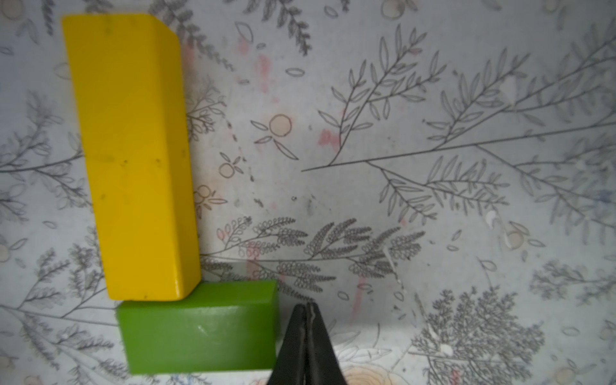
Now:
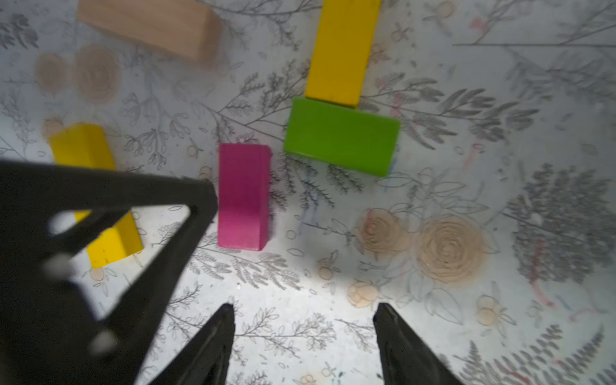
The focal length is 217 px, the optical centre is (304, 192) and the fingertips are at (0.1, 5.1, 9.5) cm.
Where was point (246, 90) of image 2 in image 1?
[45, 274]
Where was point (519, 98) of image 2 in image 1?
[400, 222]
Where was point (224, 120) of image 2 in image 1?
[30, 317]
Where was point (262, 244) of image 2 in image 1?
out of view
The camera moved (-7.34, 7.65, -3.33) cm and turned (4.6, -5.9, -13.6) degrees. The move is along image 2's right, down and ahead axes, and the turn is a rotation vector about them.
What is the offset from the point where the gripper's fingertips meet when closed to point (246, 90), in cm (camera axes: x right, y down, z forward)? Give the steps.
Same point in image 1: (45, 274)
Lens distortion: small
Without the rotation = (45, 274) rotated by (-4.6, 5.9, 13.6) degrees = (77, 228)
Parallax in x = 77 - 246 = -169 px
Pixels from centre = 77 - 304 = -227 px
Depth = (focal length * move right - pixels from centre * move ahead) / parallax = (217 * (-7.34) - (-227) * (-3.33)) / (-169) = (-1592.78 - 755.91) / (-169) = -2348.69 / (-169) = 13.9 cm
Right of the camera: about -3.8 cm
Down from the camera: about -6.1 cm
Offset = (right, down, depth) - fingertips = (-3.8, -6.1, 13.9) - (0.1, 5.1, 9.5) = (-3.9, -11.2, 4.4) cm
If I closed now, would that point be between the fingertips? no
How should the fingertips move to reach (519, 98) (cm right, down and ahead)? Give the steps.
Same point in image 1: (400, 222)
Lens distortion: small
Without the rotation = (400, 222) rotated by (-4.6, 5.9, 13.6) degrees = (417, 268)
Parallax in y = 268 - 98 = 170 px
Pixels from centre = 268 - 192 = 76 px
Depth = (focal length * move down - pixels from centre * move ahead) / parallax = (217 * 7.65 - 76 * (-3.33)) / 170 = (1660.05 - (-253.08)) / 170 = 1913.13 / 170 = 11.3 cm
Right of the camera: about 11.3 cm
Down from the camera: about -4.6 cm
Offset = (right, down, depth) - fingertips = (11.3, -4.6, 11.3) - (0.1, 5.1, 9.5) = (11.2, -9.7, 1.8) cm
If I closed now, would that point be between the fingertips? no
